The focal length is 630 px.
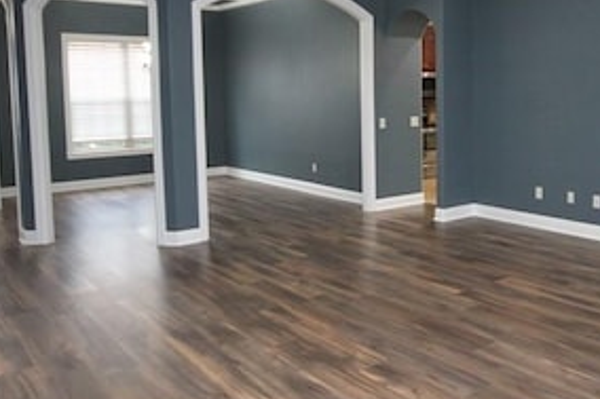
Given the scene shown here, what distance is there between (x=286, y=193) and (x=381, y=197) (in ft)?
6.11

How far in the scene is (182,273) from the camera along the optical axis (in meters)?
5.33

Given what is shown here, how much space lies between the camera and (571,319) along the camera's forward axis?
385cm

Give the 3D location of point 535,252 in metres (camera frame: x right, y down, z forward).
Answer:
(2.08, 0.46, 5.38)

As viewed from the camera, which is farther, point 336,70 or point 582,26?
point 336,70

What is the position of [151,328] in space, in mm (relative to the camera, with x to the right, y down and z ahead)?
(-884, 773, 4196)

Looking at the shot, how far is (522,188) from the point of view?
636cm

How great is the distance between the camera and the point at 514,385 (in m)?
3.11

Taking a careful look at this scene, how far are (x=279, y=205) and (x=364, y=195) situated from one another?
1.14 meters

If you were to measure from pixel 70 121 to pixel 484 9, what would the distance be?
6223 millimetres

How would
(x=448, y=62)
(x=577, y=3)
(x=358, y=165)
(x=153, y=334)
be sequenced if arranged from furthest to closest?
(x=358, y=165) > (x=448, y=62) > (x=577, y=3) > (x=153, y=334)

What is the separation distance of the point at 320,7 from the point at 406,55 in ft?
5.07

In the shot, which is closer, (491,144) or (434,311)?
(434,311)

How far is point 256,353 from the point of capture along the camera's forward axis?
147 inches

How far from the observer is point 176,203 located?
6.22 m

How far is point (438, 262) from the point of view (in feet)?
17.2

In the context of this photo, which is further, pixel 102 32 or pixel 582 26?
pixel 102 32

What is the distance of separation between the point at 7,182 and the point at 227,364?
21.9ft

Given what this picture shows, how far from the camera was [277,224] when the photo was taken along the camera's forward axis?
698 centimetres

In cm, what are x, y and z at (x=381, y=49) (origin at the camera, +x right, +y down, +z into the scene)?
(98, -178, 725)

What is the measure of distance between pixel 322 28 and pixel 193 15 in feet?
9.00

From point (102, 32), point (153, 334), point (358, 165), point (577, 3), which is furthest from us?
point (102, 32)

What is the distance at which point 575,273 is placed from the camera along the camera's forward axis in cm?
474
